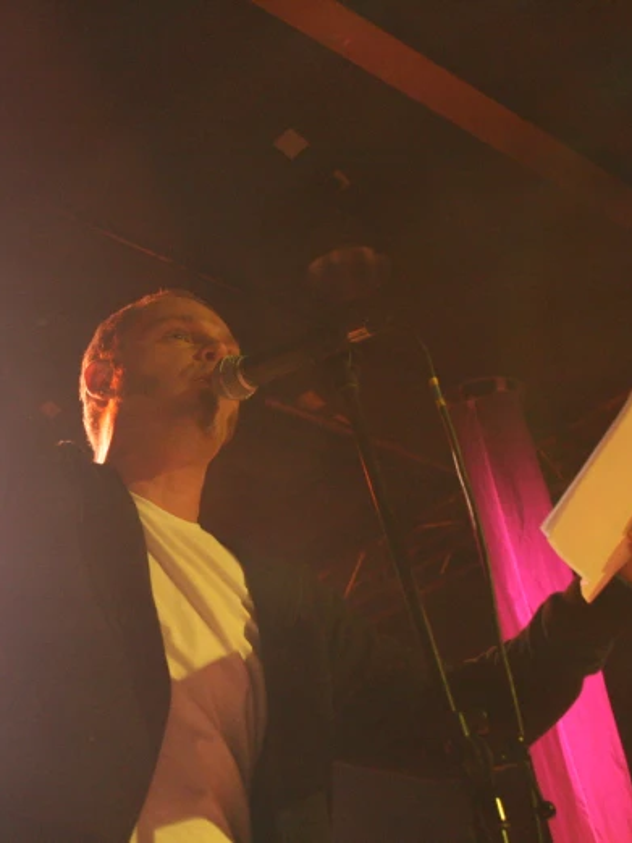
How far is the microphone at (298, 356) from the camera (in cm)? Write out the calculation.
Opposite edges: (212, 377), (375, 334)
Actual size across the view ≈ 26.8 cm
Apparent size = sqrt((375 - 212)^2 + (377 - 334)^2) = 169 px
Focal length ≈ 930 px
Distance from the camera = focal length * actual size / apparent size = 930 * 26.8 / 169 = 147.5 cm
